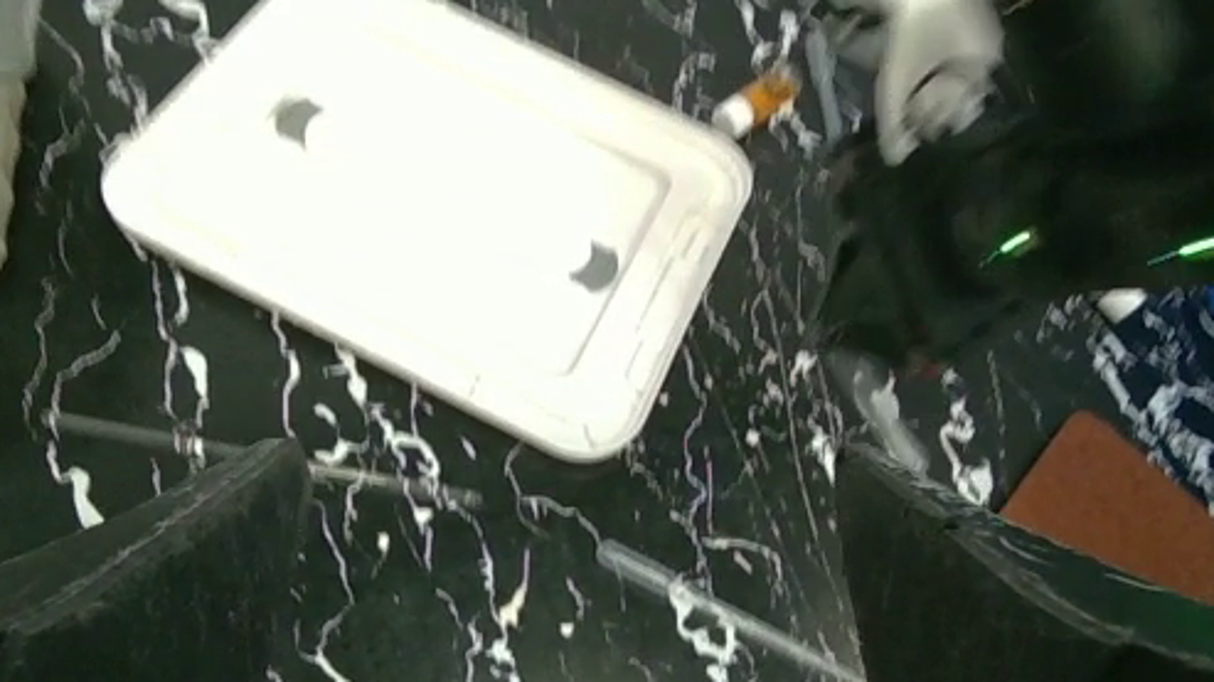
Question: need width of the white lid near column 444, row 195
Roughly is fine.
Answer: 293 millimeters

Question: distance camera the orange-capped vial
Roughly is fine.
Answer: 581 millimeters

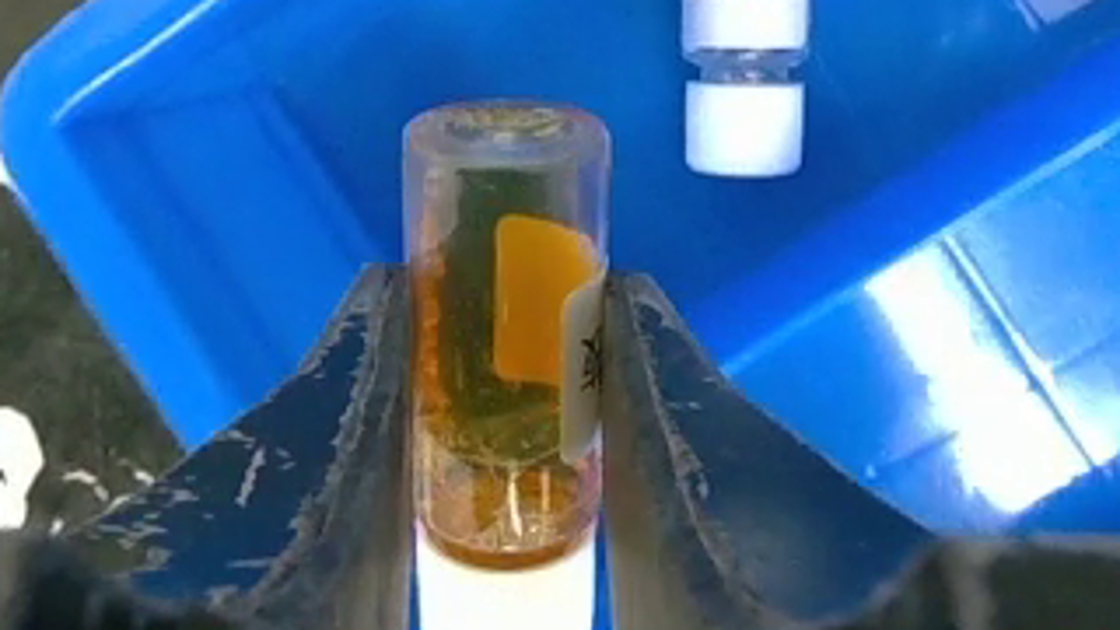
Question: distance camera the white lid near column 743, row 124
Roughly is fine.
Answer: 230 millimeters

